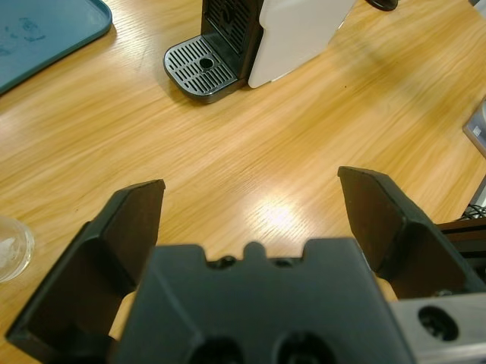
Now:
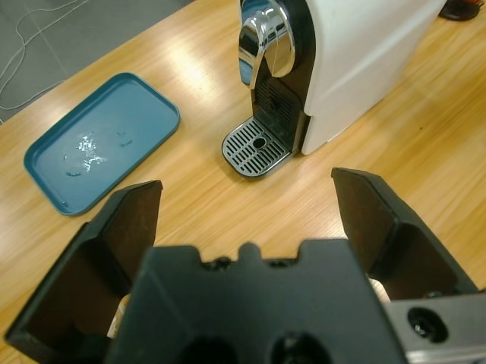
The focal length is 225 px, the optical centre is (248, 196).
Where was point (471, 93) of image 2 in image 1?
[383, 67]
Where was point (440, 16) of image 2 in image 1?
[367, 0]
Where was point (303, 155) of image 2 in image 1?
[249, 88]
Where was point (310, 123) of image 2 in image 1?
[261, 43]
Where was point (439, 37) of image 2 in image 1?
[365, 17]
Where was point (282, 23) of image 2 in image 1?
out of view
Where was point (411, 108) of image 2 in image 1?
[339, 69]
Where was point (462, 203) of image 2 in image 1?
[370, 149]
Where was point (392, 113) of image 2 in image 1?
[325, 69]
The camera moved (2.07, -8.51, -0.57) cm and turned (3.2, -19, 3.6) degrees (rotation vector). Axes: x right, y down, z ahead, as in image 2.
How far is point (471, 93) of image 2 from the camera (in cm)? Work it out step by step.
Same point in image 1: (383, 67)
Lens distortion: too large to triangulate
Depth ≈ 34.8 cm
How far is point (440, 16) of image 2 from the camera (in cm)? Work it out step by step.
Same point in image 1: (367, 0)
Lens distortion: too large to triangulate
Depth ≈ 40.2 cm
